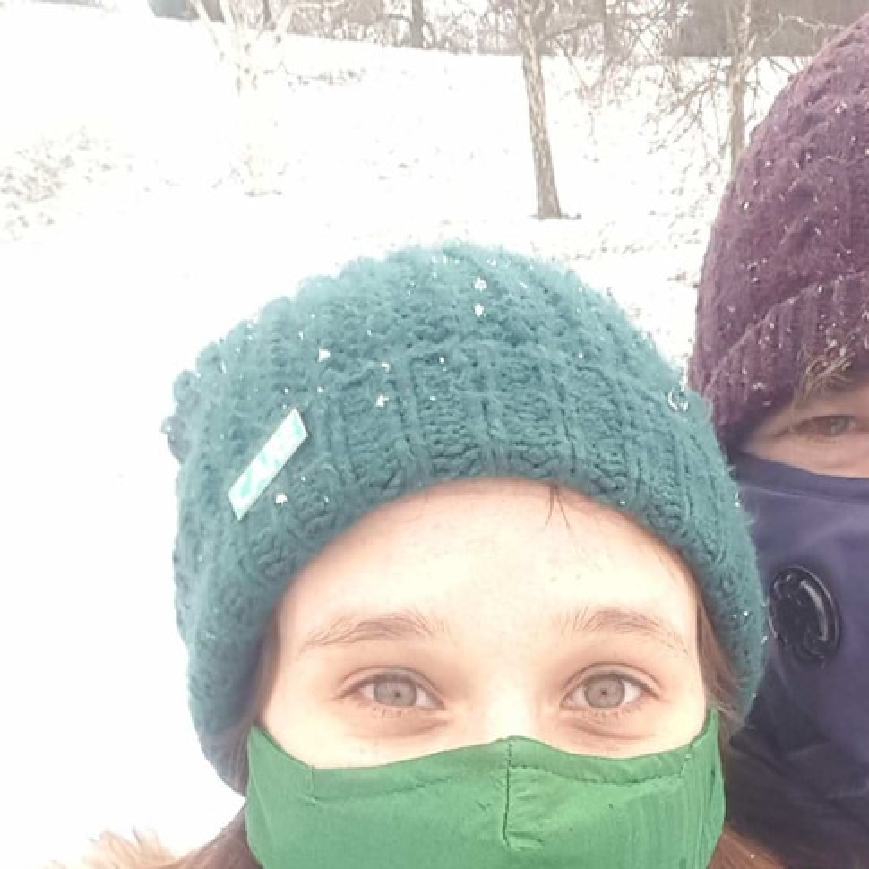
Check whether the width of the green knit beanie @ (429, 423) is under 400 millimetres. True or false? True
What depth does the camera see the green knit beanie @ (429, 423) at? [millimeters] It's 438 millimetres away.
